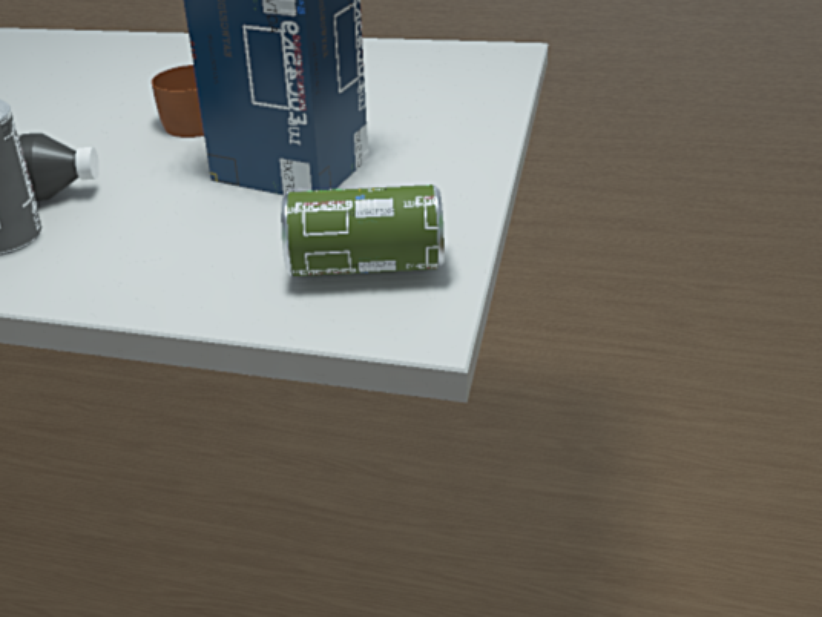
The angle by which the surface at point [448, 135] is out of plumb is 90 degrees.
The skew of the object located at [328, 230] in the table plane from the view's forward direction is 88 degrees.
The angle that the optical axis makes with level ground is 35 degrees.
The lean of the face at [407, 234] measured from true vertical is 23 degrees.
